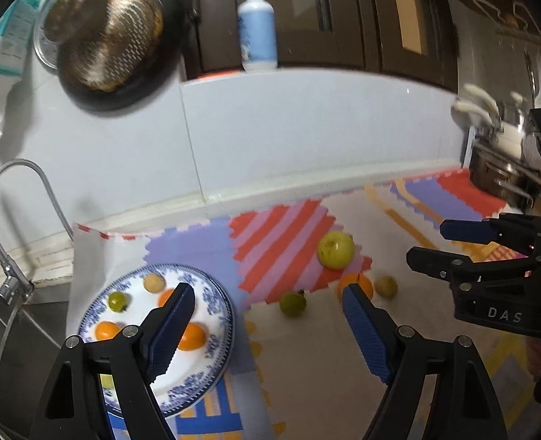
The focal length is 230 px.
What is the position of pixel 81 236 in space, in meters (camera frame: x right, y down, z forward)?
(-0.298, 0.024, 0.262)

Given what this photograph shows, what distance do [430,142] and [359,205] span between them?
0.291 m

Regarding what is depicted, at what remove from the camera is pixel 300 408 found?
5.66 inches

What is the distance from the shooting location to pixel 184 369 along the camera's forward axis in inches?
6.95

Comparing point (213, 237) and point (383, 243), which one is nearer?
point (383, 243)

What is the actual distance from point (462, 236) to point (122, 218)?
0.488 m

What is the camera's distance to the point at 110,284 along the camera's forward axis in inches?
11.42

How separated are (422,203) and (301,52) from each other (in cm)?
38.8

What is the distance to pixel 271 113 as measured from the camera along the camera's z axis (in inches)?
13.32

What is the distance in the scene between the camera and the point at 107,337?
7.09 inches

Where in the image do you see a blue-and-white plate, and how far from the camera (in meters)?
(219,307), 0.236 meters

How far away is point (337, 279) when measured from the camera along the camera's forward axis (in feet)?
0.883

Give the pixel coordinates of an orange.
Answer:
(361, 281)

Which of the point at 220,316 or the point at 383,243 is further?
the point at 383,243

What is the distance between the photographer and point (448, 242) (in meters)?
0.293

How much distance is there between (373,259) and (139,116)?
410 millimetres

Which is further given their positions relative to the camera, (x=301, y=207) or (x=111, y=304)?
(x=301, y=207)

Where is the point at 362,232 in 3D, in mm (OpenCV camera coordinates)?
(148, 20, 341)

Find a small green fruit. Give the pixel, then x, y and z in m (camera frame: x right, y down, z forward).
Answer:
(292, 302), at (0.023, 0.086, 0.223)

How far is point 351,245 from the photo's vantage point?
0.266 metres

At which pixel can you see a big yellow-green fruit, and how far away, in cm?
(335, 250), 26.1 cm
